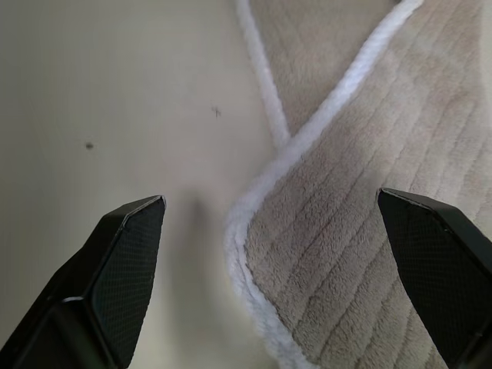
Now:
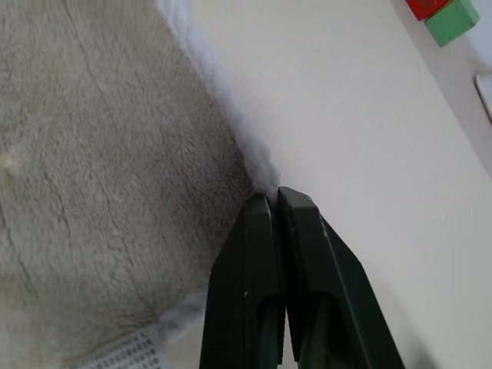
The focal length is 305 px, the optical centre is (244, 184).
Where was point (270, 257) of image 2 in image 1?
on the gripper
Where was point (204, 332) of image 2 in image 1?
on the gripper
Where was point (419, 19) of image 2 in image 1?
out of view
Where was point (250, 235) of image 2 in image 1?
on the gripper
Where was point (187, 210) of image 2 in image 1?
out of view
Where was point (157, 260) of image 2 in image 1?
out of view
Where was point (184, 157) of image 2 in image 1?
out of view
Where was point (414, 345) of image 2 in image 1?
out of view
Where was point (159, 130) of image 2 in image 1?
out of view
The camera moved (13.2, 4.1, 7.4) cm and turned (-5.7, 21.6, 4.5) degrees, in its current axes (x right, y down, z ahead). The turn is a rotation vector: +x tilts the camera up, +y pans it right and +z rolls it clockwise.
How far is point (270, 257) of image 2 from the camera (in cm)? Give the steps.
Match in image 1: it moves with the camera, so can't triangulate
Estimated depth ≈ 6.4 cm
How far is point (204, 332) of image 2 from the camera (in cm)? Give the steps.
Match in image 1: it moves with the camera, so can't triangulate
Estimated depth ≈ 5.5 cm
